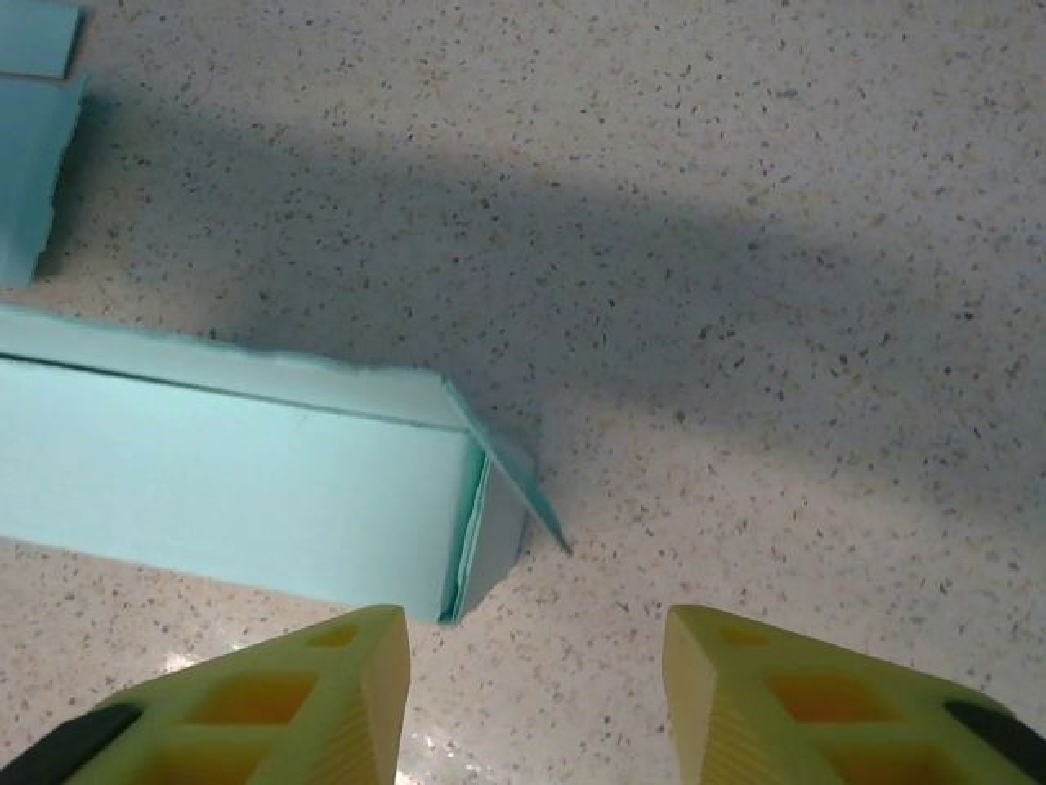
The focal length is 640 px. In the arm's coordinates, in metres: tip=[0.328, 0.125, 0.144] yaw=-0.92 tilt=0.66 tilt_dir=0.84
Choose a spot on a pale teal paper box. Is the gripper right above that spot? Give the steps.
Pale teal paper box: pixel (299, 475)
Spot straight below the gripper: (590, 570)
Error right in the picture ≈ -0.054 m
Error up in the picture ≈ 0.026 m
Picture right, in the arm's axes = (cos(yaw), sin(yaw)) = (cos(-0.92), sin(-0.92)) = (0.606, -0.796)
Picture up, in the arm's axes = (-sin(yaw), cos(yaw)) = (0.796, 0.606)
Move = error right × picture right + error up × picture up = -0.054 × (0.606, -0.796) + 0.026 × (0.796, 0.606) = (-0.012, 0.059) m
New position = tip + move = (0.328, 0.125) + (-0.012, 0.059) = (0.316, 0.184) m
Length of the move = √((-0.012)² + 0.059²) = 0.060 m
Lined up (within 0.02 m)? 0.060 ≥ 0.02, so no
